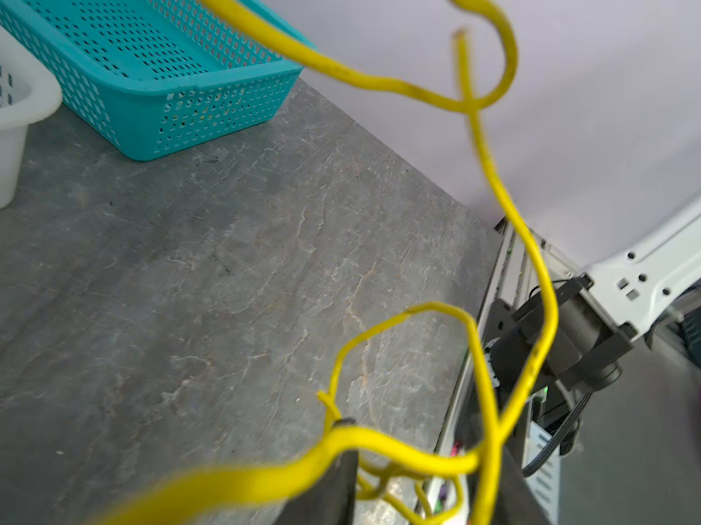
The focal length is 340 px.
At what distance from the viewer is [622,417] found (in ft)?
1.324

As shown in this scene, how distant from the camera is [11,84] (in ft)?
0.868

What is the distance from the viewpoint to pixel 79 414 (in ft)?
0.826

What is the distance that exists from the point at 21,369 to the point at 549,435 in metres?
0.450

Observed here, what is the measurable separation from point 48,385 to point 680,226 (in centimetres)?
45.4

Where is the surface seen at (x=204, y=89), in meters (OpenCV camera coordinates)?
(-0.124, -0.142, 0.317)

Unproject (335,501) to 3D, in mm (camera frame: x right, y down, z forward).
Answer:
(-2, 45, 74)

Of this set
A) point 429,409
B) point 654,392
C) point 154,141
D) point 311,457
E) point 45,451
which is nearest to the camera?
point 311,457

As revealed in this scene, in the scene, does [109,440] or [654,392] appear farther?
[654,392]

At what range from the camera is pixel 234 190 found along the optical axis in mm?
400

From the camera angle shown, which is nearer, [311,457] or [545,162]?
[311,457]

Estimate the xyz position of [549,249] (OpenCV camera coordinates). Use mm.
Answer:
(365, -23, 578)

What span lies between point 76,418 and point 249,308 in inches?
4.85

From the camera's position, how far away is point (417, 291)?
1.339 feet

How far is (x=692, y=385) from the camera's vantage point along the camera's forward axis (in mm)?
494

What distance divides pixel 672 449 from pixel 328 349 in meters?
0.471

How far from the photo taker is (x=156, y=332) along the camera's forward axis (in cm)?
29.3

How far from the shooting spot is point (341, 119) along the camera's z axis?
0.571 m

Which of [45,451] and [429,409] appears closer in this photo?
[45,451]

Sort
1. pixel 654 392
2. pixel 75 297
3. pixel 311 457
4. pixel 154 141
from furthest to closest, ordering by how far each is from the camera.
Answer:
1. pixel 654 392
2. pixel 154 141
3. pixel 75 297
4. pixel 311 457

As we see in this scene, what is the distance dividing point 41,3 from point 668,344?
1025 mm

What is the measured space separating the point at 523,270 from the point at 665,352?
0.295m

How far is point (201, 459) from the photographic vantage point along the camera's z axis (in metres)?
0.255
